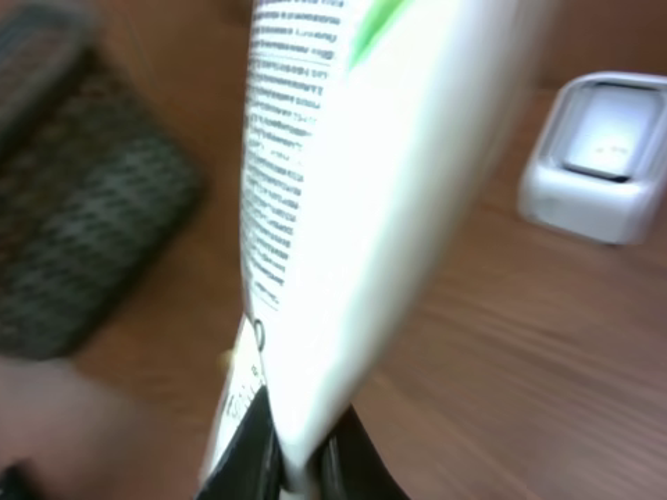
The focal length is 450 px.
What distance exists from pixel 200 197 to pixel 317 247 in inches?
23.53

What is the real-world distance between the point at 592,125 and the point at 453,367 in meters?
0.245

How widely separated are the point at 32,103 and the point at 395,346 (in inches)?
16.46

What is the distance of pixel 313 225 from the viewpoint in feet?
0.250

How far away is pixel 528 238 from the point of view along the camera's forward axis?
460mm

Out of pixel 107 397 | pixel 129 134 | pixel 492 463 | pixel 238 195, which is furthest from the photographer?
pixel 238 195

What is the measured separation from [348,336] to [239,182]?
618 millimetres

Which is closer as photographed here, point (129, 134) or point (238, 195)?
point (129, 134)

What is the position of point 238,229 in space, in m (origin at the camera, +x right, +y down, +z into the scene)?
(-0.133, -0.028, 0.618)

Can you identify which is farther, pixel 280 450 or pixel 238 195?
pixel 238 195

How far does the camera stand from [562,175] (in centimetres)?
40.9

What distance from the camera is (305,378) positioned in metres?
0.074

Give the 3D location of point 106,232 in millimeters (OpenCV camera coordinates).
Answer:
(-283, -22, 540)

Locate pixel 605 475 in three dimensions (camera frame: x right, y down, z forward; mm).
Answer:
(201, 168, 349)

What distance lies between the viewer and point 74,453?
538mm

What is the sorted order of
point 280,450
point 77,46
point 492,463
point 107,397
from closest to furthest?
point 280,450 < point 492,463 < point 77,46 < point 107,397

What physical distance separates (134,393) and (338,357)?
0.560 meters

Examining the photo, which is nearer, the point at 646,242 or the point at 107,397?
the point at 646,242

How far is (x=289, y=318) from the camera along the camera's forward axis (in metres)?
0.076

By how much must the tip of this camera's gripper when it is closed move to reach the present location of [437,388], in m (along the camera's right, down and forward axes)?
(0.102, 0.092, 0.327)

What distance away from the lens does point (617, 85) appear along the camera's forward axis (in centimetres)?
40.0

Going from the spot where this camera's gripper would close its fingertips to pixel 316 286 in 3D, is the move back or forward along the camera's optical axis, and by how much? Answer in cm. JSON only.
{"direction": "back", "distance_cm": 1.9}

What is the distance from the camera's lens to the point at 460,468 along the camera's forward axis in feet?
1.257

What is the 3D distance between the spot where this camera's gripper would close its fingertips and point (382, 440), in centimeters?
35.4

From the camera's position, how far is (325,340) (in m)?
0.075

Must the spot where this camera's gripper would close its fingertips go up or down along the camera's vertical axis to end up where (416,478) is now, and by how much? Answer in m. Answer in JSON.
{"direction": "down", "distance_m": 0.161}

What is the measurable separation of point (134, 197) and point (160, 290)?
14.3 centimetres
